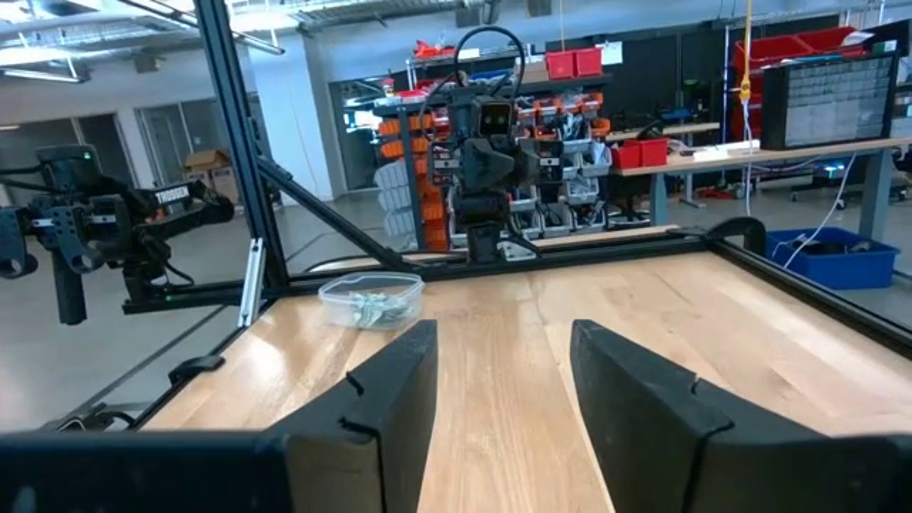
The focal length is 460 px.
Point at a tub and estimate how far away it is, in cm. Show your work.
Location: (369, 298)
Edge pixels: (321, 300), (421, 300)
Size in pixels = 421 - 321 = 100 px
Actual size ≈ 13.3 cm
Depth = focal length × actual size / size in pixels = 460 × 13.3 / 100 = 61.2 cm
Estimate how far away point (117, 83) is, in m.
4.888
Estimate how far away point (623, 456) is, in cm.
7.9
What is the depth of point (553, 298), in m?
0.639
